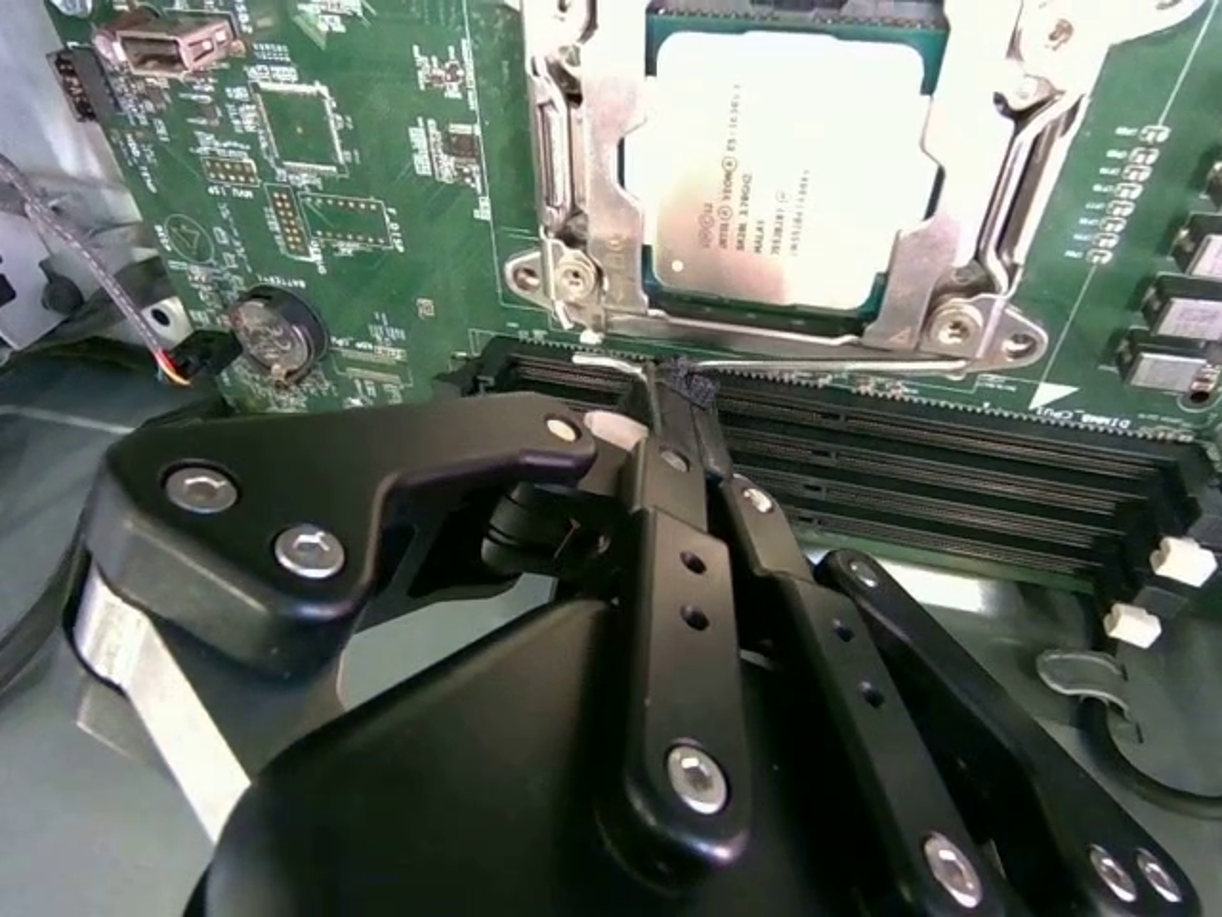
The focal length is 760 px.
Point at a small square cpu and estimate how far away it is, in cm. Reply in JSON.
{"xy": [791, 182], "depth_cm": 12.0}
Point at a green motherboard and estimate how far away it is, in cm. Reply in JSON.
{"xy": [363, 170], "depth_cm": 15.0}
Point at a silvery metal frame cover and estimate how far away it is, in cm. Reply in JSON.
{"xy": [587, 190], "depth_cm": 13.2}
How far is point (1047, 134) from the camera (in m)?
0.108
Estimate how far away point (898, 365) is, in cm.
14.0
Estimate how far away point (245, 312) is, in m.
0.177
